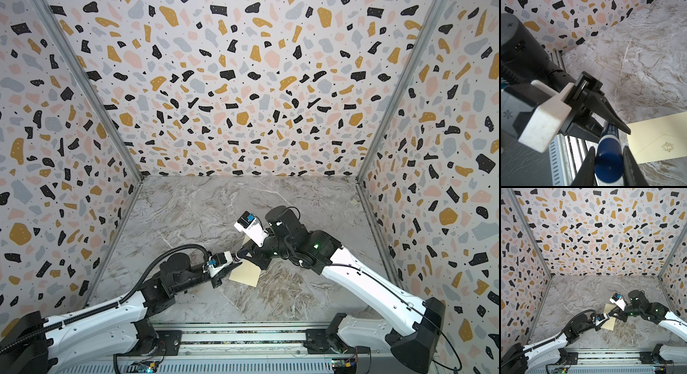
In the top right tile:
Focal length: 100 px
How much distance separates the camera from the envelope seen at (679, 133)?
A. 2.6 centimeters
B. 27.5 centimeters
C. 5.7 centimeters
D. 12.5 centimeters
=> B
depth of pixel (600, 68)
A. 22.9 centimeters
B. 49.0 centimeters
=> B
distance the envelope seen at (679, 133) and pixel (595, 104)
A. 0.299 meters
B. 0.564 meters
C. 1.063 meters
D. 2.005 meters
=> A
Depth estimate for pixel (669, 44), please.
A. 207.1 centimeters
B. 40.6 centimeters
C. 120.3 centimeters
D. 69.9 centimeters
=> B
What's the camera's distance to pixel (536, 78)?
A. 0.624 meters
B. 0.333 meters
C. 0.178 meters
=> C
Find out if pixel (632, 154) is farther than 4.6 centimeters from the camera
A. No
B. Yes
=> B
